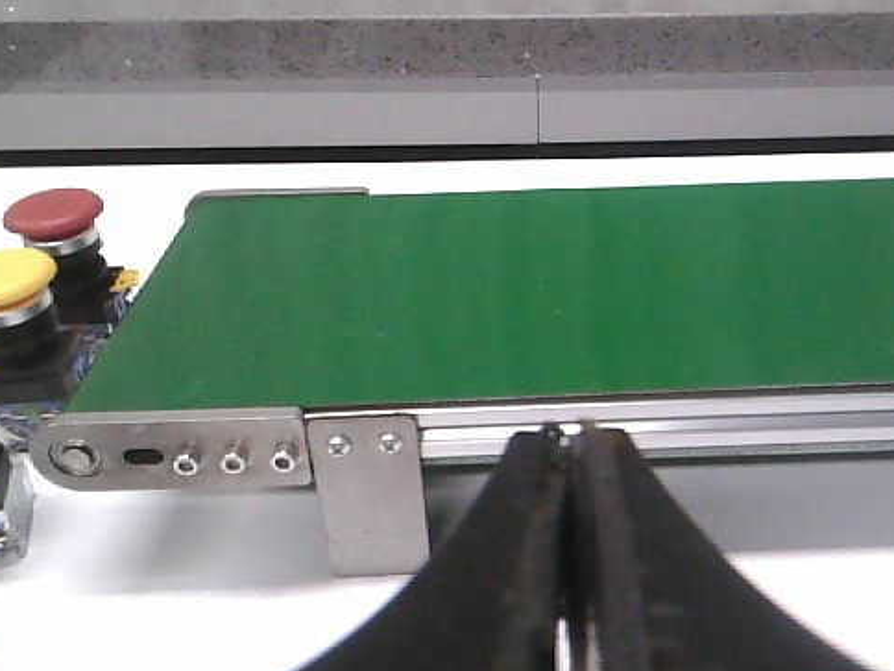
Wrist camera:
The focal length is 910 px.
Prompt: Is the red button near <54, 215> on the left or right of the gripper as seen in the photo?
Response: left

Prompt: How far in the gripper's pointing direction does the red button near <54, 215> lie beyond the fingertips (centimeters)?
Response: 27.2

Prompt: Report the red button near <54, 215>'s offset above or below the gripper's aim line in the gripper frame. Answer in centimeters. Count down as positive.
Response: 3.5

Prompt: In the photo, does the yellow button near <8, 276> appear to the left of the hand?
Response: Yes

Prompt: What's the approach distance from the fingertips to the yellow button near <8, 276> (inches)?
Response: 8.8

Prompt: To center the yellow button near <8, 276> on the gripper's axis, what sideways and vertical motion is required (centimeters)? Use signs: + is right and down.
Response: (-20.2, 4.4)

